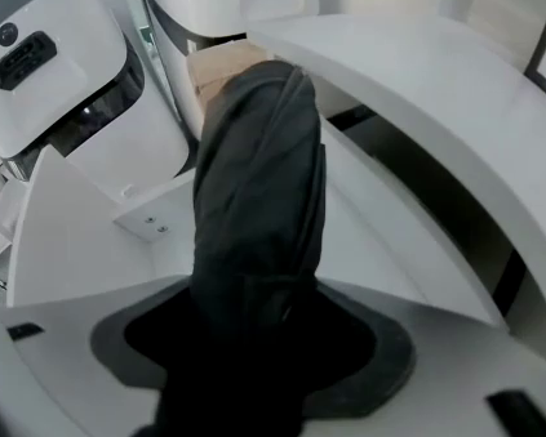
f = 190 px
> Please tell me the depth of the umbrella seen at column 258, row 187 as seen from the camera.
A: 9 centimeters
B: 19 centimeters
C: 41 centimeters
A
> Is the point at column 226, row 124 set back farther from the camera than the point at column 92, row 128?
A: Yes
B: No
B
> Which one is closer to the lens, the point at column 189, row 10 or the point at column 85, row 139, in this image?
A: the point at column 85, row 139
B: the point at column 189, row 10
B
> Let me check the distance from the umbrella seen at column 258, row 187 to the point at column 177, row 98.
A: 37 centimeters
B: 80 centimeters
C: 17 centimeters
D: 172 centimeters
B
> How far does the point at column 87, row 236 lie from the point of view of this shot?
A: 31 centimeters
B: 14 centimeters
B
> Find the depth of the point at column 177, row 98.
A: 134 centimeters
B: 62 centimeters
C: 29 centimeters
D: 288 centimeters
B
> does the point at column 390, row 187 exceed 9 centimeters in distance from the camera
A: No
B: Yes
B
